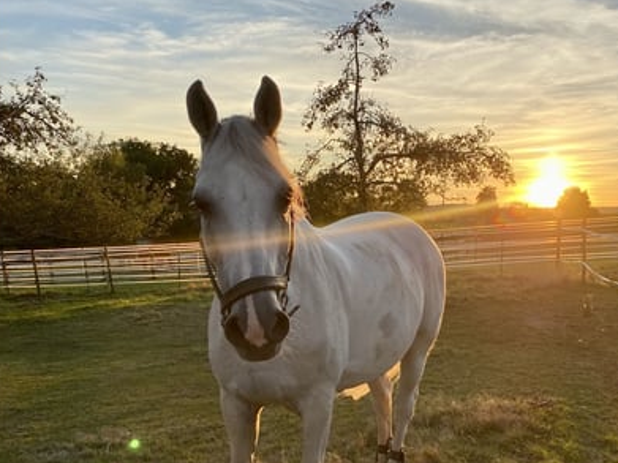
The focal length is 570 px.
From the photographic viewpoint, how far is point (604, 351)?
799cm

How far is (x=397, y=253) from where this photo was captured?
4286mm

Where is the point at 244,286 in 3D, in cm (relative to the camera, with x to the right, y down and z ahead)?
(-25, 22, 219)

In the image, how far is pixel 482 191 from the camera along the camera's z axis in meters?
9.91

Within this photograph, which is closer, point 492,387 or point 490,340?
point 492,387

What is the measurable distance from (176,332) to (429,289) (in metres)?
6.97

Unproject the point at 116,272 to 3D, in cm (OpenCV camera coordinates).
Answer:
(-535, 124, 1618)

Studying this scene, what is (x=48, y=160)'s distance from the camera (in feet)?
36.0

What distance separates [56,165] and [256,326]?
1014cm

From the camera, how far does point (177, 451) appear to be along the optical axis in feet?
16.0

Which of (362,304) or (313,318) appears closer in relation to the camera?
(313,318)

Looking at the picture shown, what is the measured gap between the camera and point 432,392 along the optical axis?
6.38m

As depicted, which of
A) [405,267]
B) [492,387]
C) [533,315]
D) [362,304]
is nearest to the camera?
[362,304]

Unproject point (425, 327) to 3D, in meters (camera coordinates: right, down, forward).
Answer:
(0.96, 0.80, 4.54)

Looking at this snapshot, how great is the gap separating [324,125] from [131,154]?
428 inches

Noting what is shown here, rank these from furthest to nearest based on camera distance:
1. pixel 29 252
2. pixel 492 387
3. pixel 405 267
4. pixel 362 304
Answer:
pixel 29 252 > pixel 492 387 > pixel 405 267 > pixel 362 304

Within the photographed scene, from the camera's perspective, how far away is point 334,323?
2.99m

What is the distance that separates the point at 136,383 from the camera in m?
7.47

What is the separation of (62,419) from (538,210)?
15089 millimetres

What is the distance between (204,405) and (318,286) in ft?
13.2

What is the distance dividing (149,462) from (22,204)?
287 inches

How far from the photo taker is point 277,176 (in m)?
2.35
